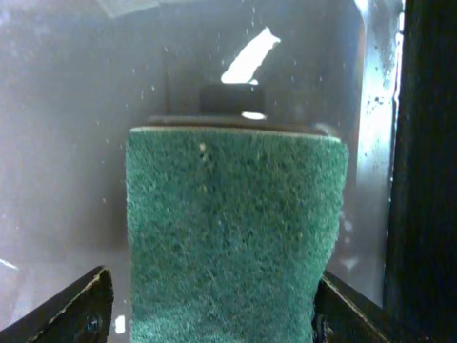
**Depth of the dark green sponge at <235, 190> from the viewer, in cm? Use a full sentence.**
The dark green sponge at <235, 190> sits 7.6 cm from the camera.

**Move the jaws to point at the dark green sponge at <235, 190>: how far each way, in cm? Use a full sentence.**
To face the dark green sponge at <235, 190> head-on, the hand should translate 0.7 cm right and 3.5 cm up.

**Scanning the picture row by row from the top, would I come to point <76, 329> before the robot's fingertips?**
No.

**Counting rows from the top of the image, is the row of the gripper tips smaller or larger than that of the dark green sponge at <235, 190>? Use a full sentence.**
The row number is larger for the gripper tips.

